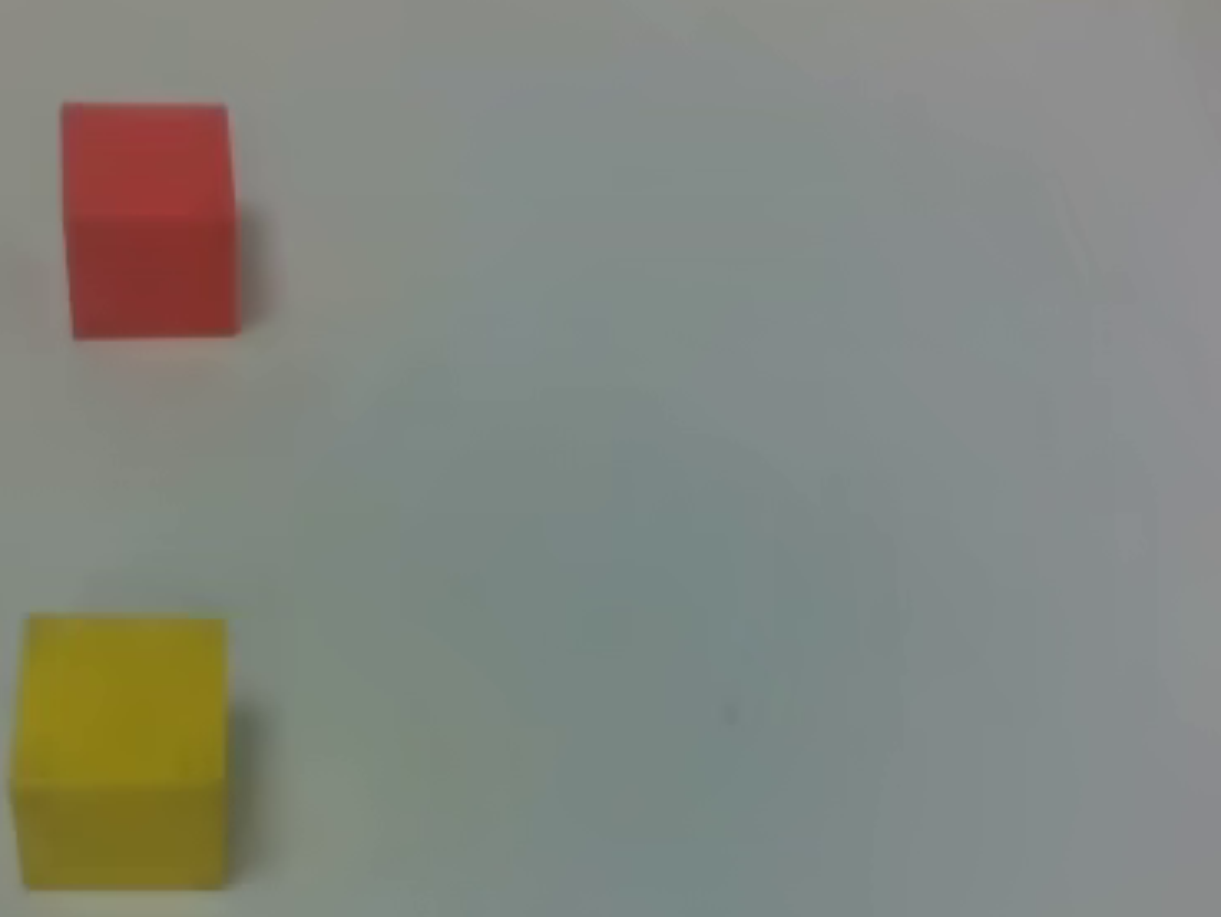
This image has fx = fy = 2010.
Where, right or left, would the loose yellow cube near [124, 749] be in a top-bottom flipped copy of the picture?
Answer:
Left
Were the photo printed and hung upside down on a wall, which of the loose red cube near [150, 216] or the loose yellow cube near [124, 749] would be seen nearer the floor?
Answer:
The loose red cube
If the items were listed from top to bottom as they appear in the image, would the loose red cube near [150, 216] come after the loose yellow cube near [124, 749]?
Answer:
No
